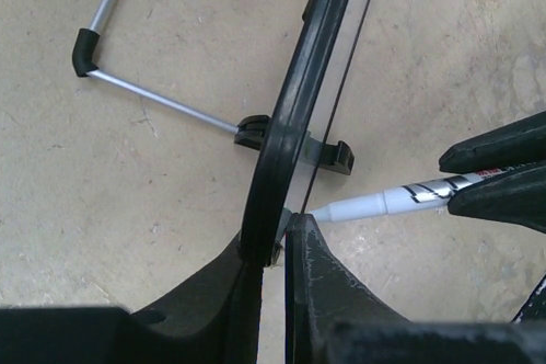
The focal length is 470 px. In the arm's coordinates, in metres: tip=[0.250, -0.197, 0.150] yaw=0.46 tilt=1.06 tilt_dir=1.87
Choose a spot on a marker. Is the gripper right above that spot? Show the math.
Marker: at (421, 195)
Going straight down, the gripper lands at: (224, 228)
Gap right in the image ≈ 0.051 m
Gap up in the image ≈ 0.010 m
Image right, in the arm's axes = (cos(yaw), sin(yaw)) = (cos(0.46), sin(0.46)) = (0.896, 0.444)
Image up, in the arm's axes = (-sin(yaw), cos(yaw)) = (-0.444, 0.896)
Move = gap right × image right + gap up × image up = 0.051 × (0.896, 0.444) + 0.010 × (-0.444, 0.896) = (0.041, 0.032) m
Goal = tip + move = (0.250, -0.197) + (0.041, 0.032) = (0.291, -0.165) m
Length of the move = √(0.041² + 0.032²) = 0.052 m
Lined up (within 0.02 m)? 0.052 ≥ 0.02, so no
